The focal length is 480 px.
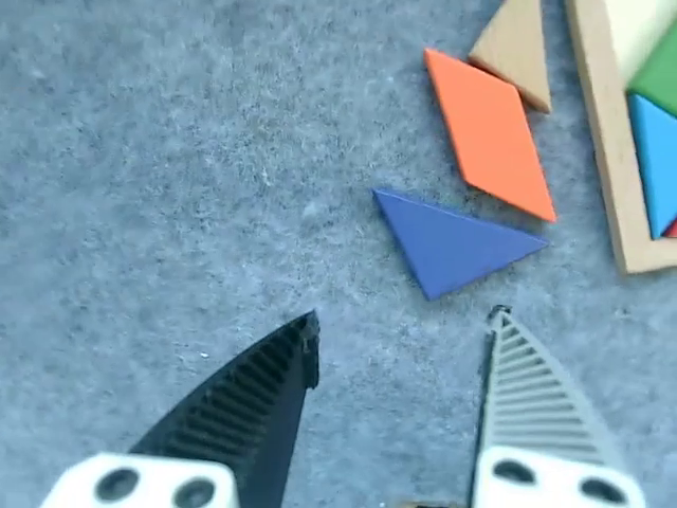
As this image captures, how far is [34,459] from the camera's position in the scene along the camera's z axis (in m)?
0.224

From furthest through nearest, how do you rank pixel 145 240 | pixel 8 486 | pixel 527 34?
pixel 8 486 → pixel 145 240 → pixel 527 34

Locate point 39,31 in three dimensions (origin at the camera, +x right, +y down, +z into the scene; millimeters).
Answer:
(-121, -91, 194)

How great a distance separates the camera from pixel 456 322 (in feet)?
0.610

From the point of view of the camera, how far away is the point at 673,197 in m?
0.159

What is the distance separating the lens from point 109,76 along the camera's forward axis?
7.59 inches

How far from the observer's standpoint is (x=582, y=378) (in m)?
0.181

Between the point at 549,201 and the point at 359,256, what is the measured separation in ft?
0.233

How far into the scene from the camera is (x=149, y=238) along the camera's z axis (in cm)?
20.0

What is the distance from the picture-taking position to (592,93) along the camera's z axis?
160 mm

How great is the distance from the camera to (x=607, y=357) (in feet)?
0.587

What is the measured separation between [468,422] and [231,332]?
103 millimetres

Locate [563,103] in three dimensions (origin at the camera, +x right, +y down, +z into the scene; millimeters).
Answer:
(80, -53, 169)

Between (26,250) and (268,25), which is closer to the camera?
(268,25)

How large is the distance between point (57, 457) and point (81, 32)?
0.188 metres

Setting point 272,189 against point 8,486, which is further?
point 8,486

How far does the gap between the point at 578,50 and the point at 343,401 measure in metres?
0.156

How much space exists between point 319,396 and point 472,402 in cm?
6.1

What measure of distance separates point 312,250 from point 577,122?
10.7cm

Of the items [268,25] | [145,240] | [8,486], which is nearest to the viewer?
[268,25]

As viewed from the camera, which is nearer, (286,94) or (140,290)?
(286,94)

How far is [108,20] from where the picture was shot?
190 millimetres

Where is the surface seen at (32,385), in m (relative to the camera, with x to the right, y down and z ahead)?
(-0.139, 0.060, 0.218)
